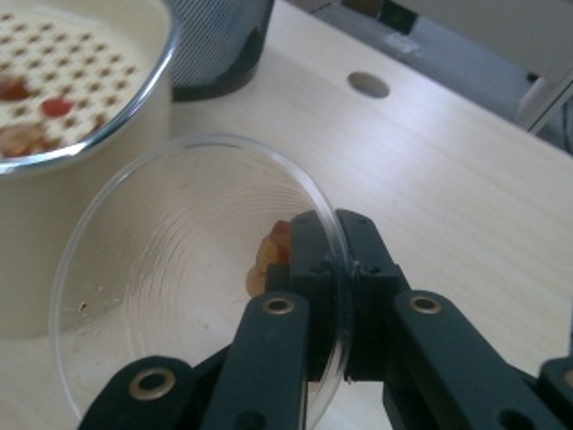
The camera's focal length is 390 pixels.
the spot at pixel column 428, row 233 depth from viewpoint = 31.1 cm
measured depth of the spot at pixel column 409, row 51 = 190.7 cm
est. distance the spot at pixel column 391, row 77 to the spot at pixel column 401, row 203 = 19.2 cm
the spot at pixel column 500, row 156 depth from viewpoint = 40.2 cm
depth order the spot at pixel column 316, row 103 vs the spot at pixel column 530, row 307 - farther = the spot at pixel column 316, row 103
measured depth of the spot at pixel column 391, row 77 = 44.6 cm
